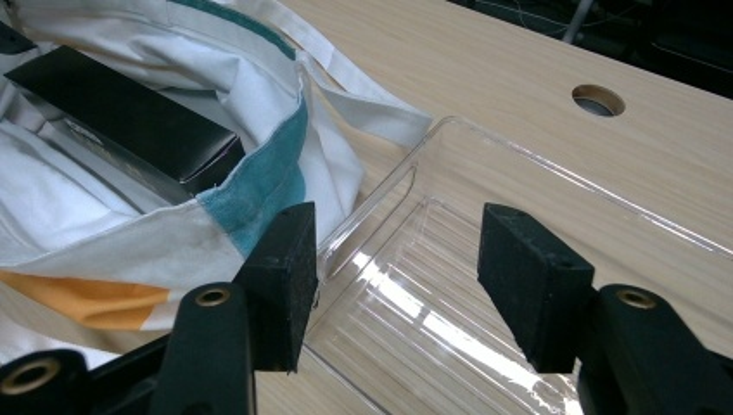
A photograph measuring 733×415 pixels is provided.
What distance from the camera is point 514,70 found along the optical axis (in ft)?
1.282

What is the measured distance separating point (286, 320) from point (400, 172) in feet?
0.459

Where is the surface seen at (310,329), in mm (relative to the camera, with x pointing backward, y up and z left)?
(-225, -73, 33)

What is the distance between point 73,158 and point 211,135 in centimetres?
14.8

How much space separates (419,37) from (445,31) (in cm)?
3.4

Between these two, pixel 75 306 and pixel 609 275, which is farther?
pixel 609 275

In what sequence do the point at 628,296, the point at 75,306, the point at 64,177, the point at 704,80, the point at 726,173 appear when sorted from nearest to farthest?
the point at 628,296
the point at 75,306
the point at 64,177
the point at 726,173
the point at 704,80

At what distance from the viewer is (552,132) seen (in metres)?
0.336

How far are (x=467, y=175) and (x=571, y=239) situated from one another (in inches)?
3.49

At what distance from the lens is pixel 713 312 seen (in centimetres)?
24.0

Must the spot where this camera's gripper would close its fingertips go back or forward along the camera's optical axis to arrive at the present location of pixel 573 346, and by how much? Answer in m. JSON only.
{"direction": "back", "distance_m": 0.038}

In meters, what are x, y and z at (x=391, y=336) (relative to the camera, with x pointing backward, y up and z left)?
(-0.224, -0.077, -0.015)

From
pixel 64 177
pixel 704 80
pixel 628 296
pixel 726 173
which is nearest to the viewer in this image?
pixel 628 296

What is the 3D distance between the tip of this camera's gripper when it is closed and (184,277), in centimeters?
12.2

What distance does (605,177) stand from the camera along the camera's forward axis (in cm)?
30.6

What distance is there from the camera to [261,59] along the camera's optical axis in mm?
276

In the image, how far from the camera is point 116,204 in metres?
0.255

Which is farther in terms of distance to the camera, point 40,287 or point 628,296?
point 40,287

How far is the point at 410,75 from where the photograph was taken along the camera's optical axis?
380 millimetres

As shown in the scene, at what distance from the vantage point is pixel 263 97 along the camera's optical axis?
0.868 feet

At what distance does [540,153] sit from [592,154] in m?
0.045

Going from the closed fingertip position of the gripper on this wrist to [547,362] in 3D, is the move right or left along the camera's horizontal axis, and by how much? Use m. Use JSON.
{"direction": "right", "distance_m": 0.028}

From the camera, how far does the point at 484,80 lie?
0.378 metres

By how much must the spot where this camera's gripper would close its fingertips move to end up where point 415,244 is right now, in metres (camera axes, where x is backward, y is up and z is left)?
(-0.149, -0.019, -0.026)

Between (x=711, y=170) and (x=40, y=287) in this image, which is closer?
(x=40, y=287)

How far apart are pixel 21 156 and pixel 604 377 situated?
1.100 feet

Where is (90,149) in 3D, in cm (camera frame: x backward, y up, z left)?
(-28.7, 4.4, 21.2)
